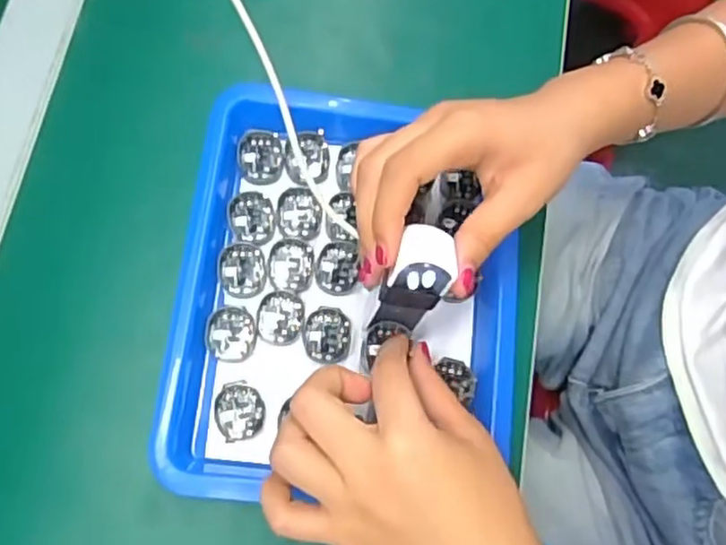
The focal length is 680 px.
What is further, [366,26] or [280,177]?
[366,26]

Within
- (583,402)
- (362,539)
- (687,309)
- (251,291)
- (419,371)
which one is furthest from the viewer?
(583,402)

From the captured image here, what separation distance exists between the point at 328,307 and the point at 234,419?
0.076m

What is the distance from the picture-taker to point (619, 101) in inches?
13.12

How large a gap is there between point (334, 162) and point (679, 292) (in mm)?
228

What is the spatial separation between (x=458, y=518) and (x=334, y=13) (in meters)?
0.311

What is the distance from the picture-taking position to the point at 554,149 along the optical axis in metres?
0.311

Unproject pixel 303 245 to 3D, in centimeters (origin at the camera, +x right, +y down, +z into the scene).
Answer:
(-3.3, -1.5, 37.1)

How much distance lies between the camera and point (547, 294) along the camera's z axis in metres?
0.497

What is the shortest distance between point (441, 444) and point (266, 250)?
0.482 ft

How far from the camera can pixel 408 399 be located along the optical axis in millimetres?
297

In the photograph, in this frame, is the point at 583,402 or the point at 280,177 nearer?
the point at 280,177

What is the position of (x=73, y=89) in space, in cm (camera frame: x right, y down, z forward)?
(-16.8, -10.7, 39.6)

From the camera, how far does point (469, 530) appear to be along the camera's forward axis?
26.8 cm

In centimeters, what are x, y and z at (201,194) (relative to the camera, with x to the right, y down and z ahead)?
(-9.0, -4.3, 37.6)

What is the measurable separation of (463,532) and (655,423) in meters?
0.205

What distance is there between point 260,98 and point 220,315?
124mm

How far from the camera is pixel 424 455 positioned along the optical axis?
273 millimetres

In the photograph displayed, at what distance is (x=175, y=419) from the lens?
0.336 meters

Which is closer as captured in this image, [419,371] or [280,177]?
[419,371]

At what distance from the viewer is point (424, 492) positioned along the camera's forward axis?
0.270 m

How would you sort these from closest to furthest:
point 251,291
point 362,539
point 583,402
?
point 362,539 < point 251,291 < point 583,402

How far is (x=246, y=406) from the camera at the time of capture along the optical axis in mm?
343
